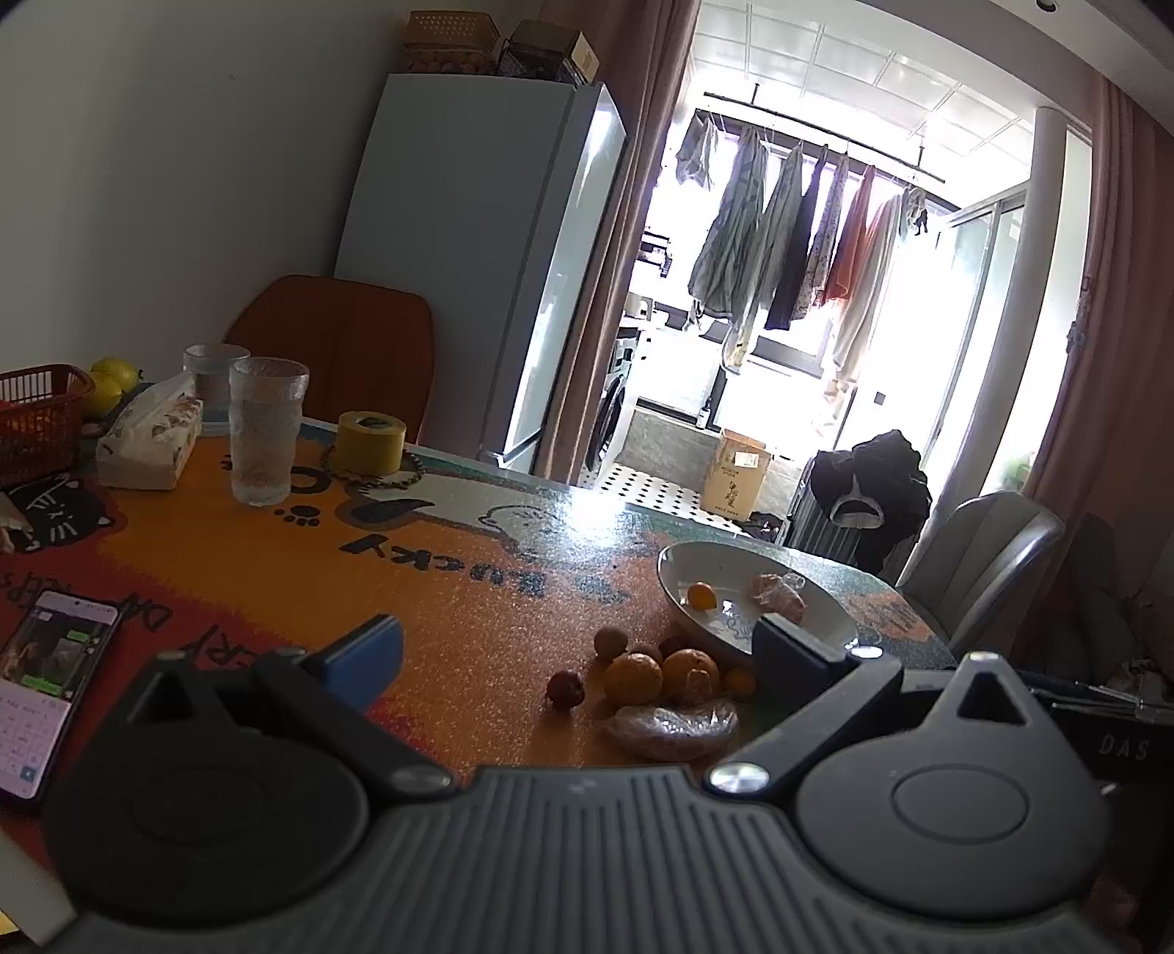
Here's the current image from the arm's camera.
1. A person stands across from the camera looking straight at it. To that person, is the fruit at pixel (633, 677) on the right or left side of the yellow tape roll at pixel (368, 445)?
Left.
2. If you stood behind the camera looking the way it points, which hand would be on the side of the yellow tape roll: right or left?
Left.
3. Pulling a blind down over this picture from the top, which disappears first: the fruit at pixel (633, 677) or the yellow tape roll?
The yellow tape roll.
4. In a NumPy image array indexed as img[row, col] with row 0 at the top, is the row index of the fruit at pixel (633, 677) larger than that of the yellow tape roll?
Yes.
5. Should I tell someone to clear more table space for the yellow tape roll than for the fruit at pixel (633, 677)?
Yes.
